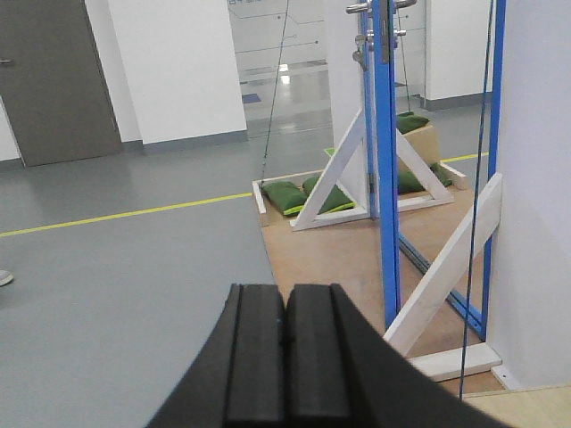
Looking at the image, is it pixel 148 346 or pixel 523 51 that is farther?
pixel 148 346

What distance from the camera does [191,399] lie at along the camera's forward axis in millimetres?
76

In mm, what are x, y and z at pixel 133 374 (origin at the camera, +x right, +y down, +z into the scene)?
(-506, 585, 1486)

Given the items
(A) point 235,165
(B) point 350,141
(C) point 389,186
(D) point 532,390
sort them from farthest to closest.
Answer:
1. (A) point 235,165
2. (B) point 350,141
3. (C) point 389,186
4. (D) point 532,390

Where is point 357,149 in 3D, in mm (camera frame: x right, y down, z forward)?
(375, -260, 2292)

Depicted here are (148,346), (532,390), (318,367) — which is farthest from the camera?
(148,346)

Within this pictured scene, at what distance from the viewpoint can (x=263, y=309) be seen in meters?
0.10

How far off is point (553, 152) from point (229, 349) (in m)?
1.02

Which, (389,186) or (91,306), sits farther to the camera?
(91,306)

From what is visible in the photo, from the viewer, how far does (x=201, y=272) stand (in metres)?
2.06

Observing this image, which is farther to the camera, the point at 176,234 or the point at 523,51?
the point at 176,234

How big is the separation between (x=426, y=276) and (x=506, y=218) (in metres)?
0.25

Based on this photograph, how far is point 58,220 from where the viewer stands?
2.94 metres

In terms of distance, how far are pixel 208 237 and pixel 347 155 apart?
869 millimetres

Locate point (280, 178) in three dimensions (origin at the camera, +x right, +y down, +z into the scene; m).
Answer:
(-0.029, -0.135, 2.886)

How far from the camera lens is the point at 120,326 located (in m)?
1.75

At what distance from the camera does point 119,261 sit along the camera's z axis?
7.443 feet

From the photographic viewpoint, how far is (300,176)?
2.90 metres

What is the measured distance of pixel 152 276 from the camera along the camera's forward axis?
208.0 cm

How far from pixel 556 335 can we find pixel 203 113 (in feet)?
11.96

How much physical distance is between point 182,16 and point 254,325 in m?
4.22

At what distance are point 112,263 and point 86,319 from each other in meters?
0.47

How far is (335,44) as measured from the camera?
2.39m
